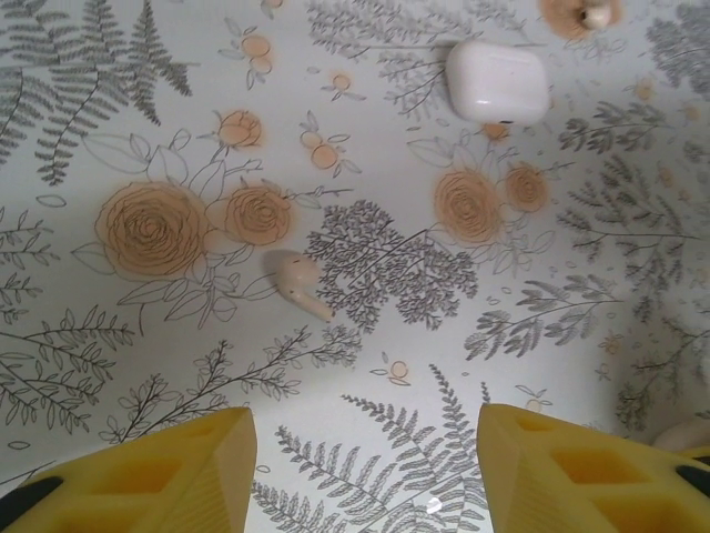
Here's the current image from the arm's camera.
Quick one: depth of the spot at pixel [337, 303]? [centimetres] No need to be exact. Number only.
19
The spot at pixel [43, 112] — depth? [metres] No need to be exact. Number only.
0.16
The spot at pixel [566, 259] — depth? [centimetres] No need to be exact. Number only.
24
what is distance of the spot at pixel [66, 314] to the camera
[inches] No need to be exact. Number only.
6
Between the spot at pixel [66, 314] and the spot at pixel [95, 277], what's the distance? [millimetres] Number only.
16
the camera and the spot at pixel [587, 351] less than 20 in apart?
yes
